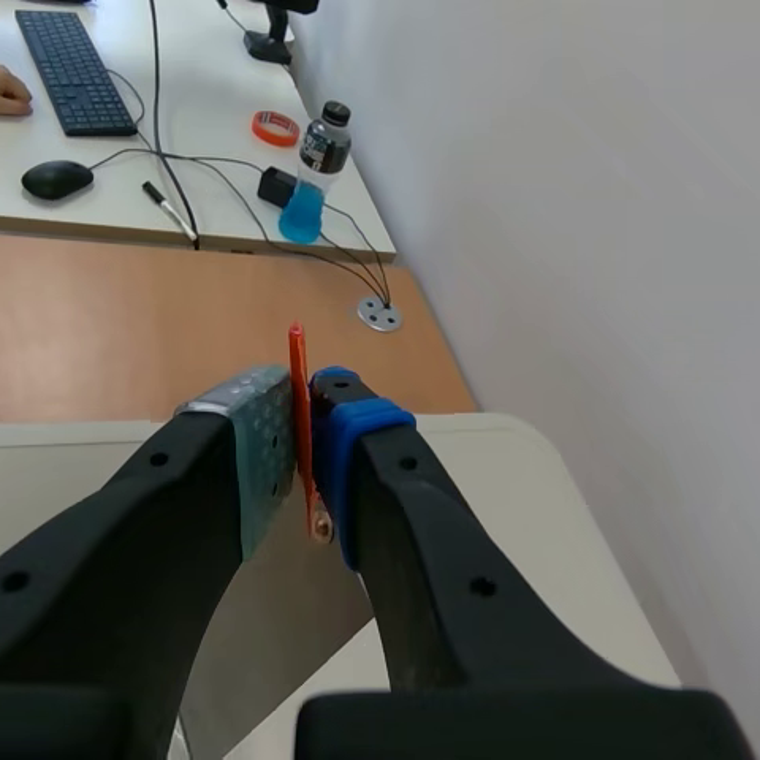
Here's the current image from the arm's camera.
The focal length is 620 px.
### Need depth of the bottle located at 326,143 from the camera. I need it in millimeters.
Approximately 870 mm

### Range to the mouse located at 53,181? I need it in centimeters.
Approximately 86.4 cm

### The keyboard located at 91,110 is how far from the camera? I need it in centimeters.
Approximately 101.3 cm

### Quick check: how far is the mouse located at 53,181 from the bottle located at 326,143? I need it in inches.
Approximately 15.3 in

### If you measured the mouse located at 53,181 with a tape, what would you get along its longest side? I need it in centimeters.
Approximately 9.3 cm

